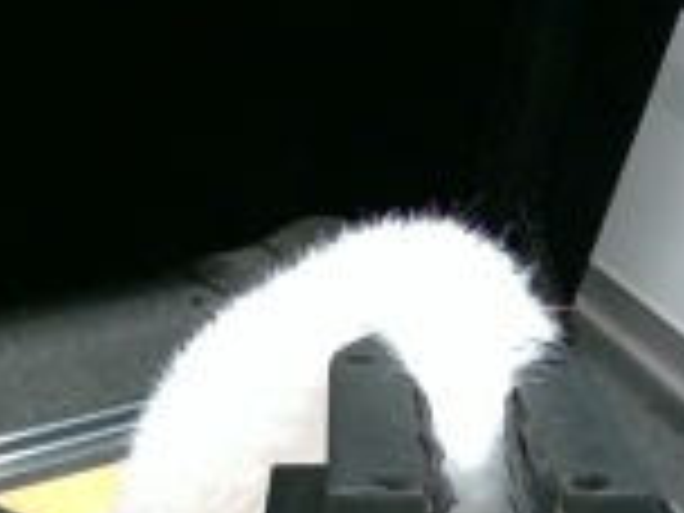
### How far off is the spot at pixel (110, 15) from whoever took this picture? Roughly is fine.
~137 centimetres

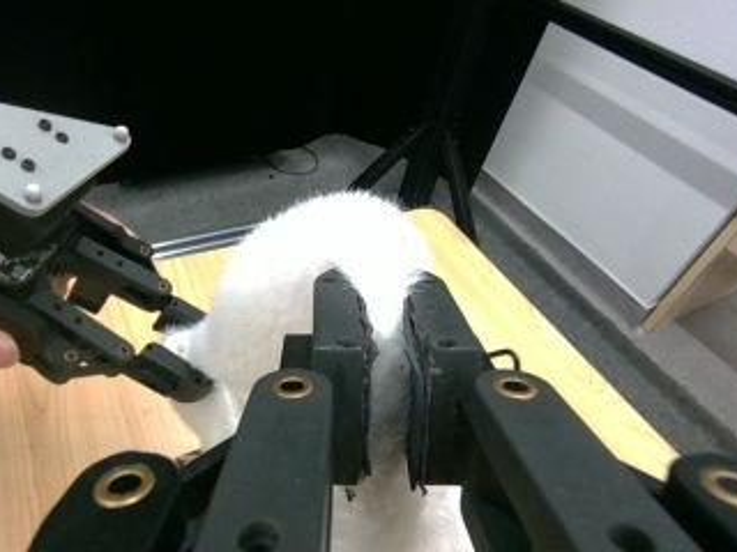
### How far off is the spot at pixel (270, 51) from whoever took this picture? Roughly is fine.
~137 centimetres

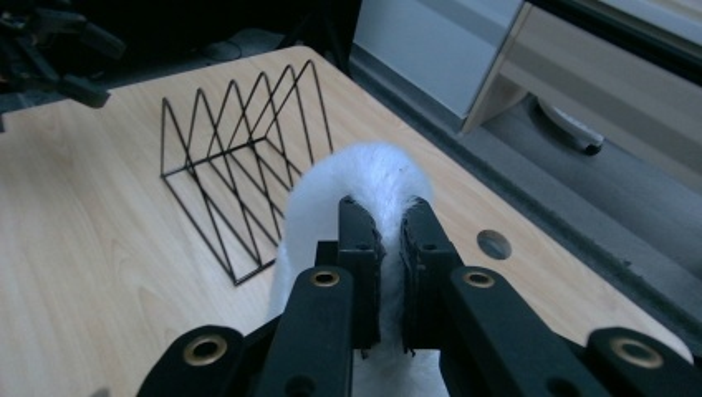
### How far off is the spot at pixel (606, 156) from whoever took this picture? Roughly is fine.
~173 centimetres

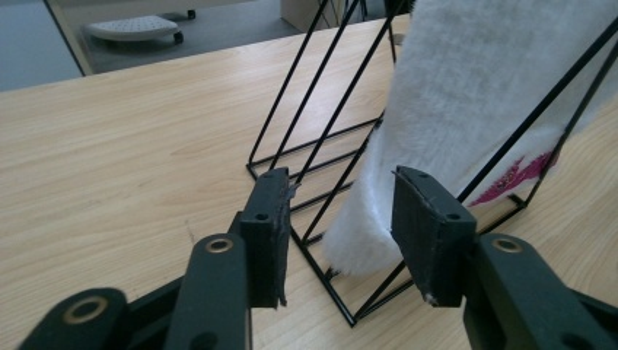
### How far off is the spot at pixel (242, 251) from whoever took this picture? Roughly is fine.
~6 centimetres

